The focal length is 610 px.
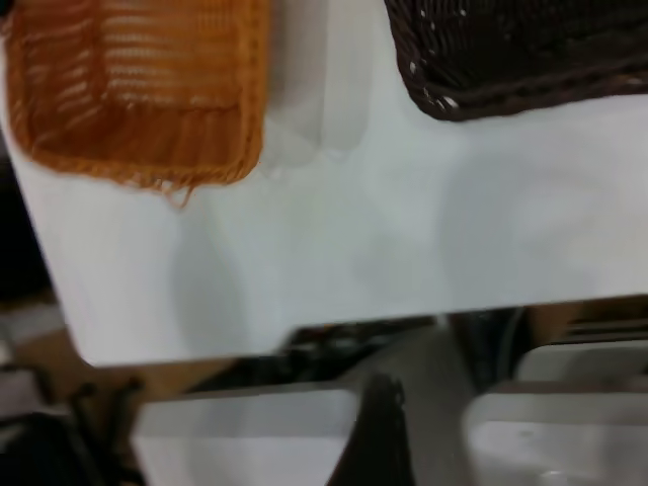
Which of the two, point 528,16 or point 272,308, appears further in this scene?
point 272,308

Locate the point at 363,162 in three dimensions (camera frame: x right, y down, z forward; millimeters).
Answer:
(37, -69, 496)

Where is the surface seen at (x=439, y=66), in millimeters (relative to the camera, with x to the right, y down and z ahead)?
(77, -115, 392)

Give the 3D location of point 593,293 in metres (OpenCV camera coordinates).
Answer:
(0.177, 0.029, 0.401)

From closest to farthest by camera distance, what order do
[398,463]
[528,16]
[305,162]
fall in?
[398,463], [528,16], [305,162]

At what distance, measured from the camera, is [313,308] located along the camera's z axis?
57.9 cm

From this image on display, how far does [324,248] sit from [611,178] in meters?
0.247

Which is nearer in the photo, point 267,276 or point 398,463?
point 398,463

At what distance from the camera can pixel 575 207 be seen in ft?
1.292

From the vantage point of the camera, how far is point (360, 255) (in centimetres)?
52.3

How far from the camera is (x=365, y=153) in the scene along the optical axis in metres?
0.494

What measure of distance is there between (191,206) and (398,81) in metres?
0.292

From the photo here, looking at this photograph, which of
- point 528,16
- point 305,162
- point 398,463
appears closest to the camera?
point 398,463

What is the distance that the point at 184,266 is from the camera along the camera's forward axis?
0.698 meters

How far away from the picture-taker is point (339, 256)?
53.9 centimetres

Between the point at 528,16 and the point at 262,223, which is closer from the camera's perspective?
the point at 528,16

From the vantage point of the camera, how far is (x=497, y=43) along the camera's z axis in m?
0.381

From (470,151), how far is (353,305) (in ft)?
0.588

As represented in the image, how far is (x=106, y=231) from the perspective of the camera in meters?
0.789

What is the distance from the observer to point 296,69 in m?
0.518

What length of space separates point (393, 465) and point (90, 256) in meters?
0.809

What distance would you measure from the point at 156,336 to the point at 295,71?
1.351 feet
